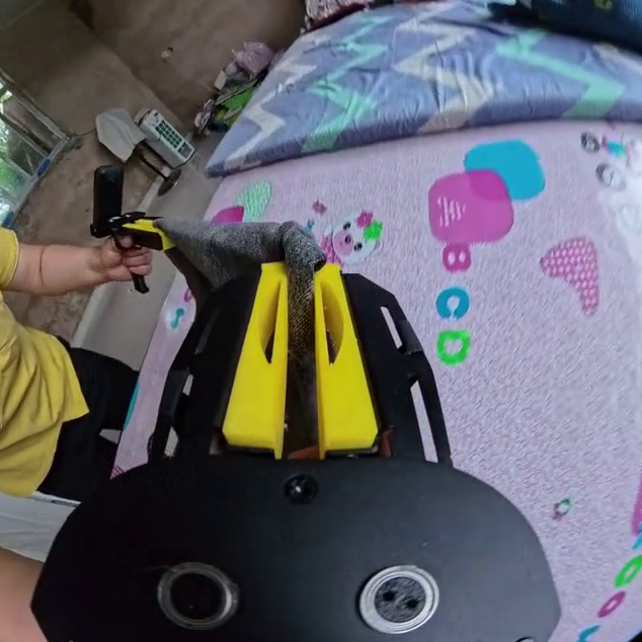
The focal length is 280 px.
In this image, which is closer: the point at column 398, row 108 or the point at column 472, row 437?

point at column 472, row 437

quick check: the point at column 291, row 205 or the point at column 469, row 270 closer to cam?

point at column 469, row 270

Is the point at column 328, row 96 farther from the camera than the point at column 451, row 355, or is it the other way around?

point at column 328, row 96

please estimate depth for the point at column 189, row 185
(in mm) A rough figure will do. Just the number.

2492

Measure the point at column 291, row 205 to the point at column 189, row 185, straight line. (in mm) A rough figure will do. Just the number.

2590

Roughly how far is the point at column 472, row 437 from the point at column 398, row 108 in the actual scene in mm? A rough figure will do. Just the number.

550

